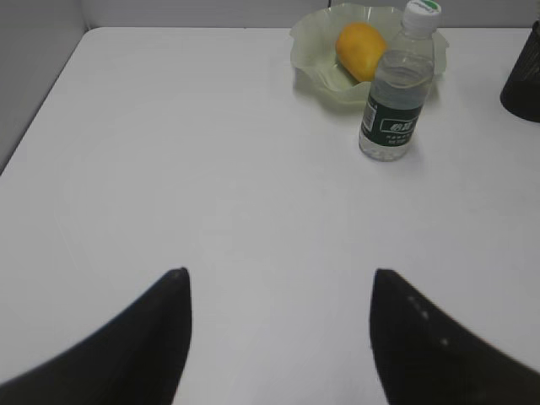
What's the approach distance from the fingertips to the bottle at (403, 75)? Answer in cm. Return JSON.
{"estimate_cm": 31.3}
Which way, up or down in the wrist camera picture, should the jaws move so they point straight at the bottle at (403, 75)? Return JSON.
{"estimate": "up"}
How much do the fingers need to go left or right to get in line with the bottle at (403, 75)? Answer in cm. Return JSON. Use signs: + is right.
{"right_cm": 12.3}
